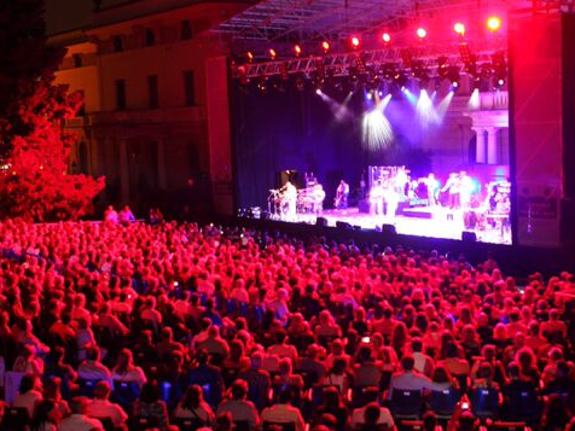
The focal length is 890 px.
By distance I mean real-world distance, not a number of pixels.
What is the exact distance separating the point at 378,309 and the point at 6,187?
87.9 ft

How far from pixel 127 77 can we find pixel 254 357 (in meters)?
40.6

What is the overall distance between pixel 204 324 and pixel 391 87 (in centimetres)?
1667

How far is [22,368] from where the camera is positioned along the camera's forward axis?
35.0 feet

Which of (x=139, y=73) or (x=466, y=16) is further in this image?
(x=139, y=73)

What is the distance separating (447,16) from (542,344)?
15718 millimetres

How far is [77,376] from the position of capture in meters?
10.4

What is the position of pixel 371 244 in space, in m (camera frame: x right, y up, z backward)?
(2.26, -0.78, -23.83)

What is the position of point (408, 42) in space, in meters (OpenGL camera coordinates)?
(3.50, 4.98, -25.41)

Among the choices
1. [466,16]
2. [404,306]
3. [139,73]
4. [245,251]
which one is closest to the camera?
[404,306]

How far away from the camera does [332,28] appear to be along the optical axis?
2837 cm

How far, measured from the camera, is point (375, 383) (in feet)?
32.5

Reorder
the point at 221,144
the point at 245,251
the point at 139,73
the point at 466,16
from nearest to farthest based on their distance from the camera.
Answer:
1. the point at 245,251
2. the point at 466,16
3. the point at 221,144
4. the point at 139,73

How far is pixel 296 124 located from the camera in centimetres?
3391

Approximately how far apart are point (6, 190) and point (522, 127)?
2294 cm

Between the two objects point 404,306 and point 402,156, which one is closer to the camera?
point 404,306

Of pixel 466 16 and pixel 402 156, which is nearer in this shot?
pixel 466 16

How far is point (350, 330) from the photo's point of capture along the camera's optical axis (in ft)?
38.9

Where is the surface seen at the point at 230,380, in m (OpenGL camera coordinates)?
(-0.63, -1.88, -10.34)

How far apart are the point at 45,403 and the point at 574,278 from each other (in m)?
13.7

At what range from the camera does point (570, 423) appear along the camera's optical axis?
765 centimetres

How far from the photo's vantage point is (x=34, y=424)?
8543 mm

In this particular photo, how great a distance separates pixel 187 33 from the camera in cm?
4370
